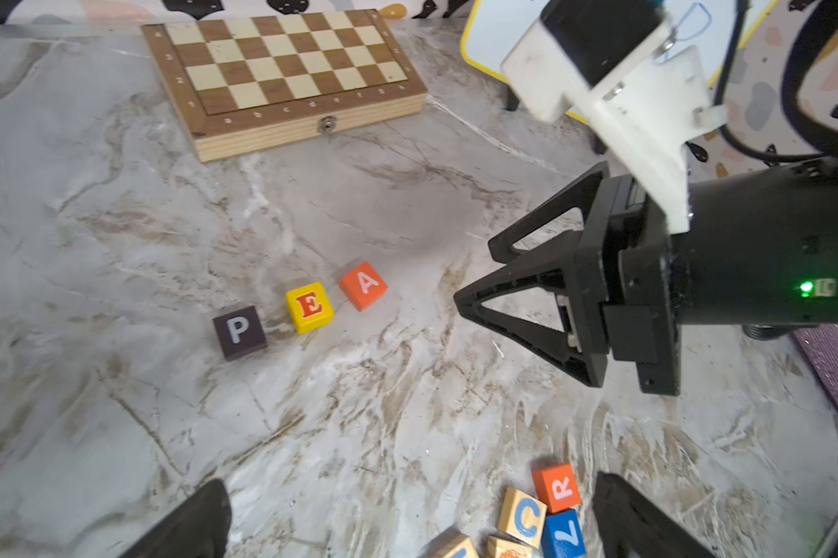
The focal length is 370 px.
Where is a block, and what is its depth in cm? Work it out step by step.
Position in the image: (363, 285)
Edges: (351, 270), (375, 302)
Size in the image = sqrt((375 - 351)^2 + (302 - 270)^2) = 40 px
Actual size: about 3.2 cm
Distance = focal length * actual size / size in the image = 370 * 3.2 / 40 = 29.6 cm
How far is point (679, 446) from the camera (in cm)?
36.5
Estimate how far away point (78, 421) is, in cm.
23.1
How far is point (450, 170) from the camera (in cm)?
40.7
